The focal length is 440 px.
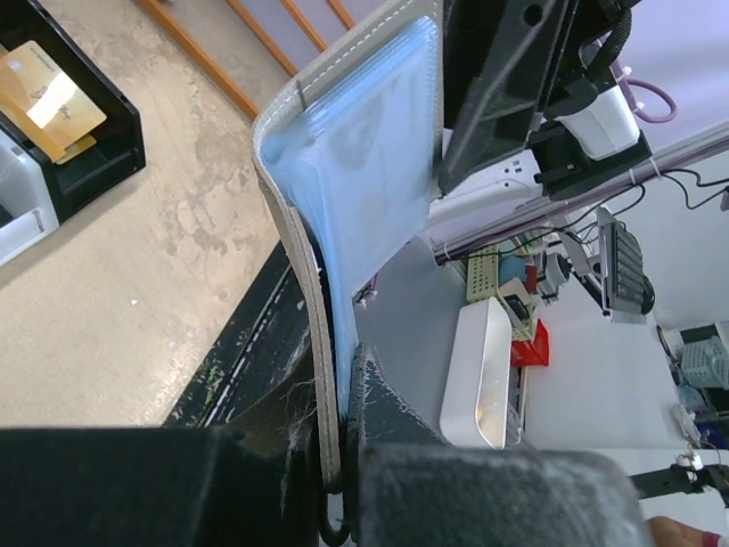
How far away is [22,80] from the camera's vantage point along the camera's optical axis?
1.318 feet

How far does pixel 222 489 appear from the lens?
0.034 meters

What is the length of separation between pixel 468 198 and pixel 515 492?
0.573m

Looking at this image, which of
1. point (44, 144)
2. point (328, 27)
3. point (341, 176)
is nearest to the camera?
point (341, 176)

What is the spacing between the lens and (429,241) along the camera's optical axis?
1014 mm

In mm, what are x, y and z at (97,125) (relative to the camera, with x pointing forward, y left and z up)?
(447, 279, 155)

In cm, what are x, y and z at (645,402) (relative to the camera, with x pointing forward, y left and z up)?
(260.3, -163.4, -74.4)

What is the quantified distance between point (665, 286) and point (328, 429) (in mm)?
3299

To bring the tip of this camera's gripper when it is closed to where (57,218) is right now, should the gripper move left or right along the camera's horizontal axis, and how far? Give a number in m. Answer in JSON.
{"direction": "left", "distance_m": 0.269}

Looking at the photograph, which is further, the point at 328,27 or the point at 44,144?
the point at 328,27

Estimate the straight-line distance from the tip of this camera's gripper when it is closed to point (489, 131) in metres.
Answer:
0.130

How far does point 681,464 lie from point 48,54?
126.8cm

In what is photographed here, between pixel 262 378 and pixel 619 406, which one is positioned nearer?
pixel 262 378

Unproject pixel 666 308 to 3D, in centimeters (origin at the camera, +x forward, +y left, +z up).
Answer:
(290.3, -196.5, -20.4)

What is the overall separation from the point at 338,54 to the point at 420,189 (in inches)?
3.31

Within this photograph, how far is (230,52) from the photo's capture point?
2.272ft

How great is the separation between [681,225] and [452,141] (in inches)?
113.98

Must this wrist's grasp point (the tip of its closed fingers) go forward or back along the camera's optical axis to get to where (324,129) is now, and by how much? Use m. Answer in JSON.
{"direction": "back", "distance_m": 0.038}

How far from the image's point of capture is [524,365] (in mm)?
3324

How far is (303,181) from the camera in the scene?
10.1cm

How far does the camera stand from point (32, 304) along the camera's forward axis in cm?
38.5

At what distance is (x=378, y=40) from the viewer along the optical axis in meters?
0.119

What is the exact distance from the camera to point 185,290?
506mm

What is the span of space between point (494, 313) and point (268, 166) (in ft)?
3.082

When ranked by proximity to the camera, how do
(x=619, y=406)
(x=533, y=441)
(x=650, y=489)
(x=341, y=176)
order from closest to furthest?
1. (x=341, y=176)
2. (x=650, y=489)
3. (x=619, y=406)
4. (x=533, y=441)

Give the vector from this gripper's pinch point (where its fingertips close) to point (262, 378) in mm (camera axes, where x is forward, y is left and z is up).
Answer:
(398, 125, -100)

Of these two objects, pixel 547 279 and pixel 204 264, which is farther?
pixel 547 279
